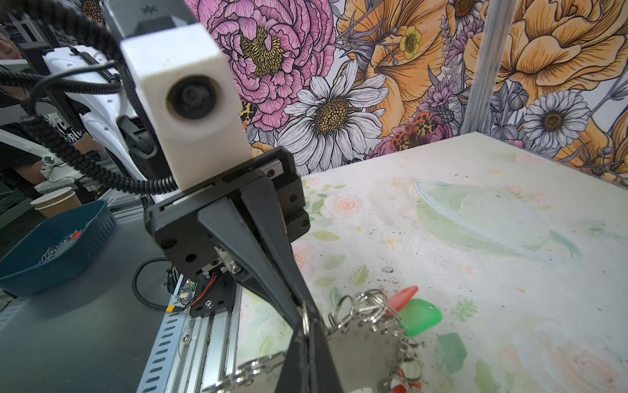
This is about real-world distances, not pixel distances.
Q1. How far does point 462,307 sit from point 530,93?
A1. 58 cm

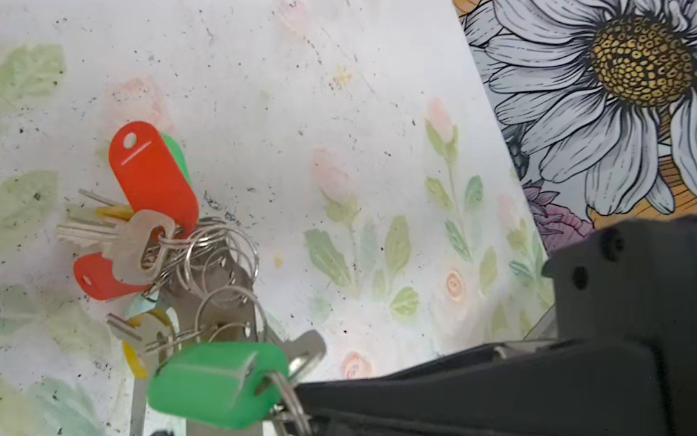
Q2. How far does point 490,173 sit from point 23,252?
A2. 48 cm

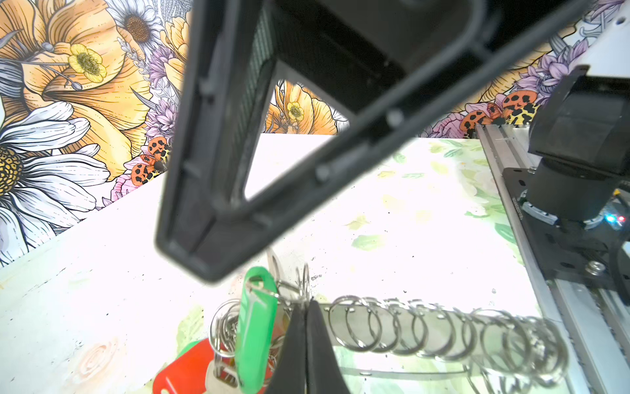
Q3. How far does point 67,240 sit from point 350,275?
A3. 50 cm

